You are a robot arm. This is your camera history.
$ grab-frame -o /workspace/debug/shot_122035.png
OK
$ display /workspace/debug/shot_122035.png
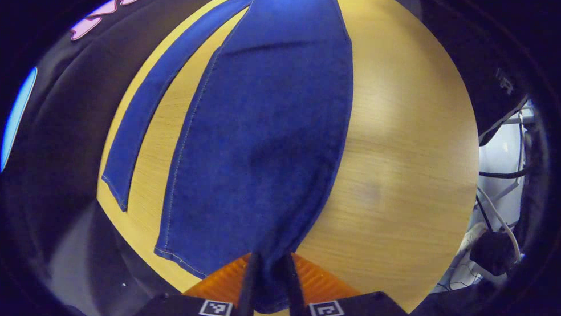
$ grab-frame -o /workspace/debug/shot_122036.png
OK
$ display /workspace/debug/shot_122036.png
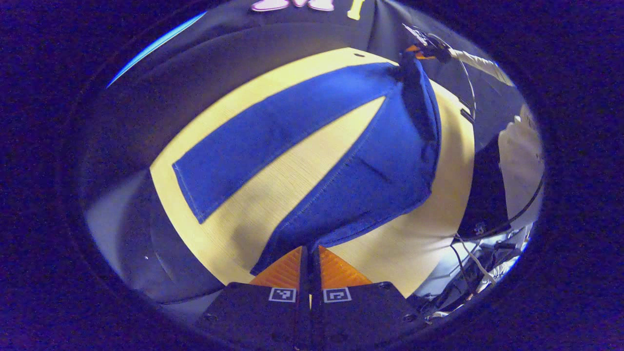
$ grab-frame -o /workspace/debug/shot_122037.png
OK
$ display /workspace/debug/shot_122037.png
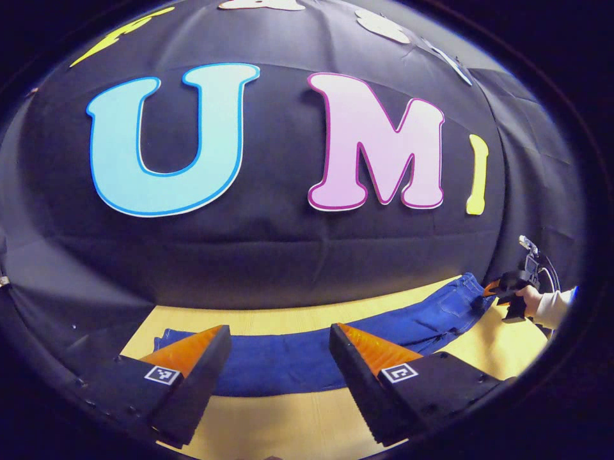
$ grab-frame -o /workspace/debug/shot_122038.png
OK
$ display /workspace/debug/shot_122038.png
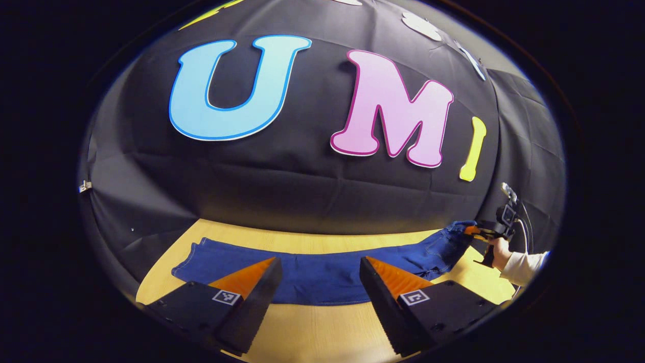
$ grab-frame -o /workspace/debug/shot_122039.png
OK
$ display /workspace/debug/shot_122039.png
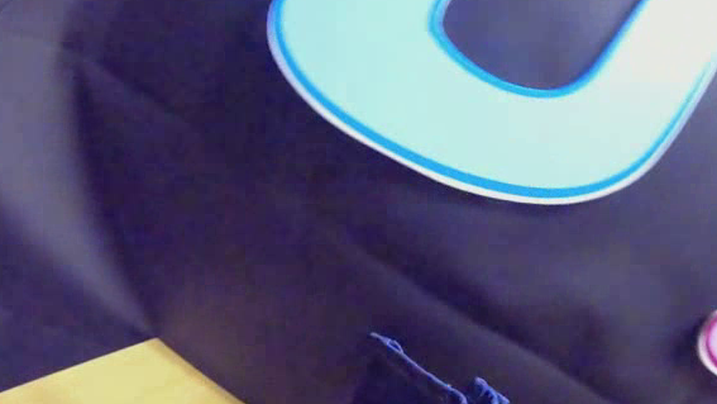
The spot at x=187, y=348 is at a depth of 0.39 m.
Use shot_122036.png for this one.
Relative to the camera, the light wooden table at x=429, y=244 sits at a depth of 0.20 m.
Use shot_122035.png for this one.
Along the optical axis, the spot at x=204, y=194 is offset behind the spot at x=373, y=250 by 0.06 m.
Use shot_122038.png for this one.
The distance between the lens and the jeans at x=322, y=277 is 0.35 m.
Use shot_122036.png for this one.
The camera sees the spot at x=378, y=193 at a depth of 0.24 m.
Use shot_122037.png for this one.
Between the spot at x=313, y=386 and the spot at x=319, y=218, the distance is 0.36 m.
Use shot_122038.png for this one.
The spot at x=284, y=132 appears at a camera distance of 0.32 m.
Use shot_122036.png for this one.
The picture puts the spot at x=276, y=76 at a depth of 0.39 m.
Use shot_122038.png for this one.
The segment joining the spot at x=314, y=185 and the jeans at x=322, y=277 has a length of 0.27 m.
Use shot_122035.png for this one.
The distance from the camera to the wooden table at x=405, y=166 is 0.11 m.
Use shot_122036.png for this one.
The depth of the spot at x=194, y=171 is 0.26 m.
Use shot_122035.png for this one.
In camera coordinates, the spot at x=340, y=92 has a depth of 0.14 m.
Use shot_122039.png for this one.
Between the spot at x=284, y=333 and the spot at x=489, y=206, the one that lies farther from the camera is the spot at x=284, y=333.
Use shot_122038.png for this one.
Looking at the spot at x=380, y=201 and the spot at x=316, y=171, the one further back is the spot at x=380, y=201.
